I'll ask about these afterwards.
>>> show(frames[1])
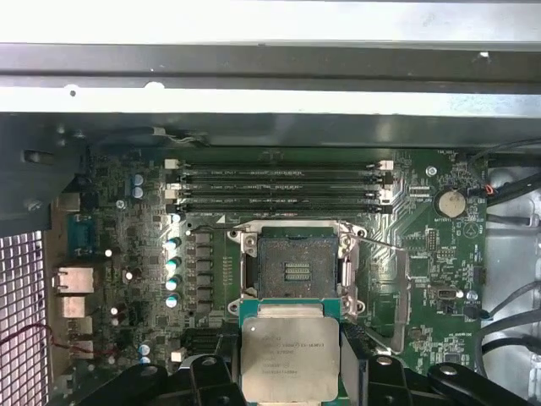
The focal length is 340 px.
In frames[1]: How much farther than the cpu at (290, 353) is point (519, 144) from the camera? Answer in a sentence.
The camera's distance to point (519, 144) is greater than its distance to the cpu at (290, 353) by 6.1 cm.
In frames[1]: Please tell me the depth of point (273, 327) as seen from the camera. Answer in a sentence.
The distance from the camera to point (273, 327) is 14.8 cm.
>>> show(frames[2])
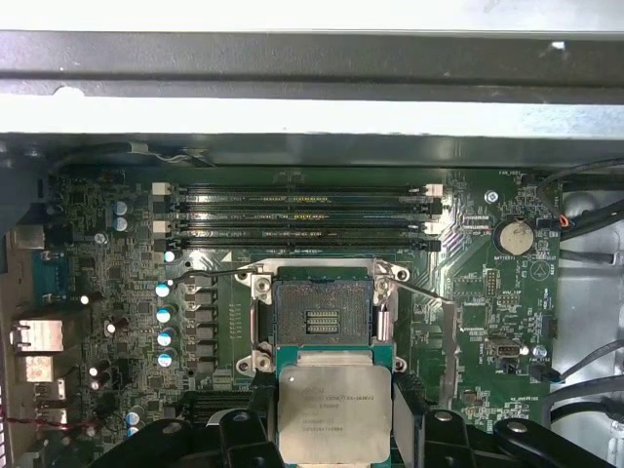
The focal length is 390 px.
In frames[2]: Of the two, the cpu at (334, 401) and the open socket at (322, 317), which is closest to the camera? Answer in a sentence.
Comparing how far the cpu at (334, 401) and the open socket at (322, 317) are from the camera, the nearer is the cpu.
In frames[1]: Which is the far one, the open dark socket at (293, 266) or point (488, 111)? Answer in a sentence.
Looking at the open dark socket at (293, 266) and point (488, 111), the one further back is the open dark socket at (293, 266).
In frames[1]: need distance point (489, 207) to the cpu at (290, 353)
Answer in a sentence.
The straight-line distance between point (489, 207) and the cpu at (290, 353) is 21.6 cm.
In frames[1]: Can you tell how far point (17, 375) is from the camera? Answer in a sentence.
The picture puts point (17, 375) at a depth of 18.6 cm.
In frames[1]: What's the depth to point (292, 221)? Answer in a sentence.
From where the picture was taken, point (292, 221) is about 24.9 cm away.
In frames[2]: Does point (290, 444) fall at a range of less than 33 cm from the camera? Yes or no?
yes
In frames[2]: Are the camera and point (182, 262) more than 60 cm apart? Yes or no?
no
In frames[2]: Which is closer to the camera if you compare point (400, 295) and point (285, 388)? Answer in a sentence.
Of point (400, 295) and point (285, 388), the lower depth value goes to point (285, 388).
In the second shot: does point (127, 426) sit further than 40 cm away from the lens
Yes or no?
no
